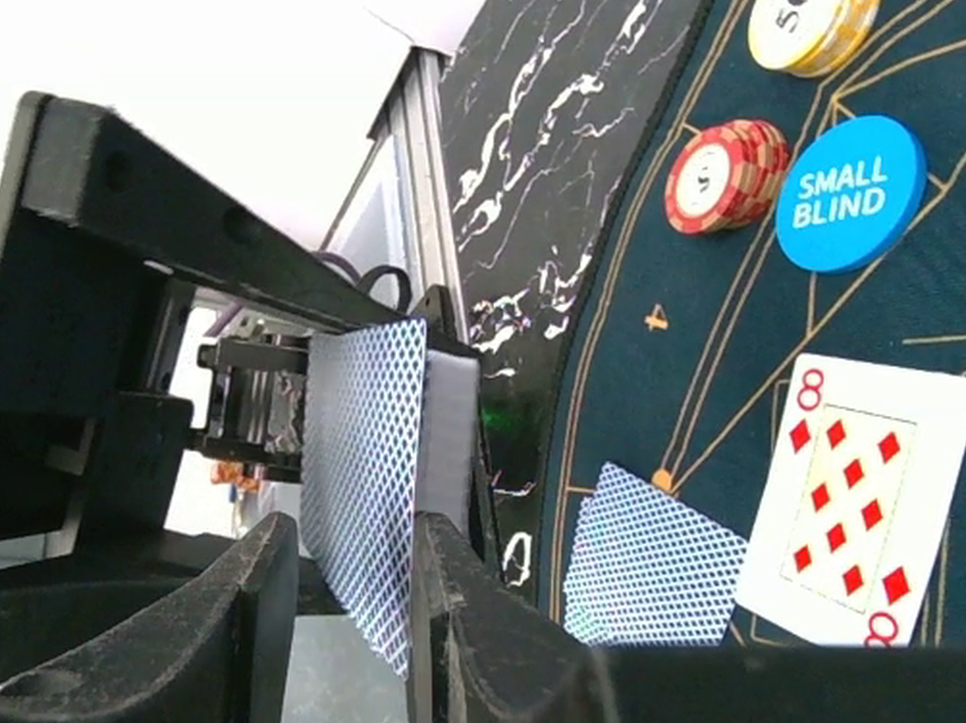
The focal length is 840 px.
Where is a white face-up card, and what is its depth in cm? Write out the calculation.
Location: (876, 419)
Opposite edges: (768, 478), (944, 523)
Size in pixels = sqrt((944 - 768)**2 + (523 - 478)**2) = 182 px
Physical size ~ 5.8 cm
Depth = focal length * physical size / size in pixels = 840 * 5.8 / 182 = 26.8 cm
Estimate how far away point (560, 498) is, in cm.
39.5
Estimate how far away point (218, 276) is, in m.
0.183
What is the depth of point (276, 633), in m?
0.121
